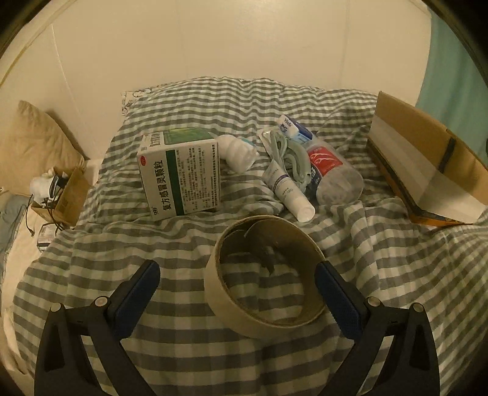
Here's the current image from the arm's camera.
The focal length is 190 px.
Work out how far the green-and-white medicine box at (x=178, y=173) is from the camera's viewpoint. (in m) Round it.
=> 0.16 m.
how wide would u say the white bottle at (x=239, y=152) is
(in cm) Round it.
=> 4 cm.
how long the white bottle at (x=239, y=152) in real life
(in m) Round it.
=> 0.06 m.
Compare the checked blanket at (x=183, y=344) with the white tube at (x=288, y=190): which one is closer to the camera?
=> The checked blanket.
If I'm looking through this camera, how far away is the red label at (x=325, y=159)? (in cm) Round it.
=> 18 cm.
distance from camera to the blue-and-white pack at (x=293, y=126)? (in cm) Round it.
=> 23 cm.
